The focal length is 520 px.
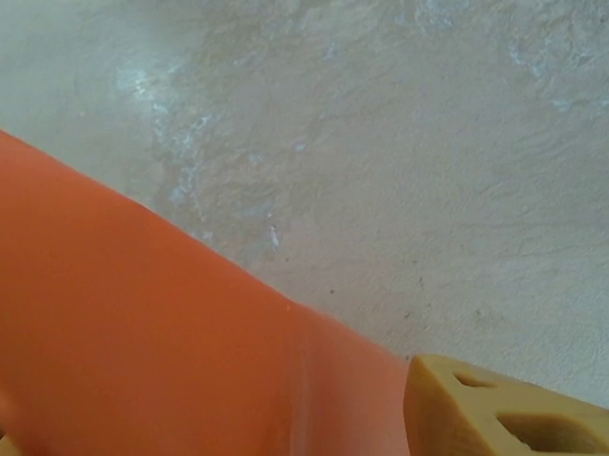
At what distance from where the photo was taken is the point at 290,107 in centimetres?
26.2

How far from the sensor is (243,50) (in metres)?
0.280

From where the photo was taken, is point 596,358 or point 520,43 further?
point 520,43

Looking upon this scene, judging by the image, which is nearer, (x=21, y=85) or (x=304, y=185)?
(x=304, y=185)

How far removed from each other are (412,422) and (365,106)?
0.179 meters

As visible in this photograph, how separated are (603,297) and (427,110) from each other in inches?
4.04

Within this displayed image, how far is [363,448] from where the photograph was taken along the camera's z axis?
19.2cm

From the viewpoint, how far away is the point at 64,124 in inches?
12.59

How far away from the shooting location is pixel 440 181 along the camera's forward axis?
22.9 cm

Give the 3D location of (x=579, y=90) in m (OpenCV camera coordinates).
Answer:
(0.112, -0.057, 0.216)

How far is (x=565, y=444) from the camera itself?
0.252 ft

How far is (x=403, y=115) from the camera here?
0.788 feet

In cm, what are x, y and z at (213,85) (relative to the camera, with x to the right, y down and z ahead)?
(-5.2, -8.1, 28.3)

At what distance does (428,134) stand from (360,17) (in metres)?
0.074

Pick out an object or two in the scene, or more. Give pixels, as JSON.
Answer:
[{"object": "paper", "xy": [132, 328]}]

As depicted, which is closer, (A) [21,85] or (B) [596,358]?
(B) [596,358]

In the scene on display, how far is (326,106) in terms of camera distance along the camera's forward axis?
10.05 inches

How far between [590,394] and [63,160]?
29.9cm
